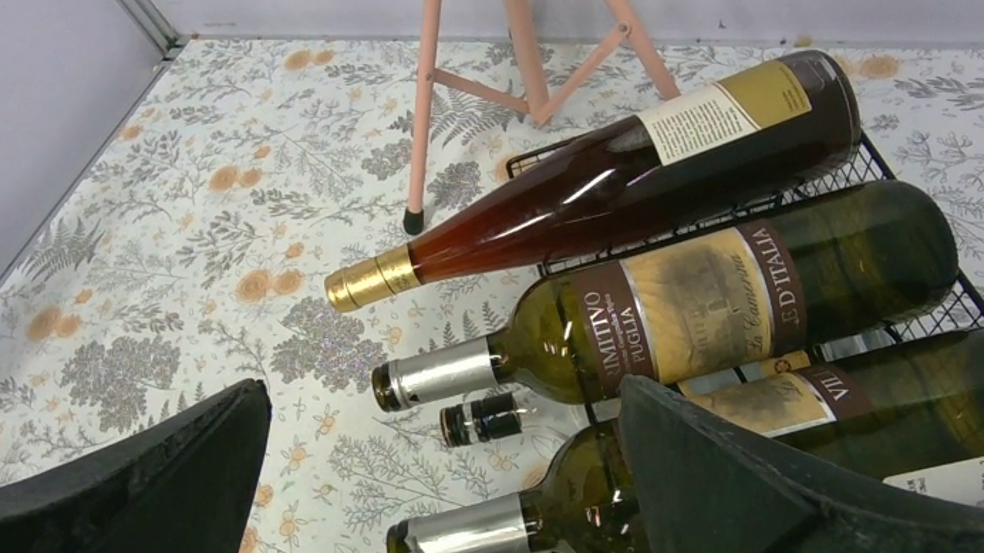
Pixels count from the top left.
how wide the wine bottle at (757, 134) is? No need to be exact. 0.06 meters.
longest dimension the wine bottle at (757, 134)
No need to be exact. 0.32 meters.
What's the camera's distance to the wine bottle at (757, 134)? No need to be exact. 0.33 meters.
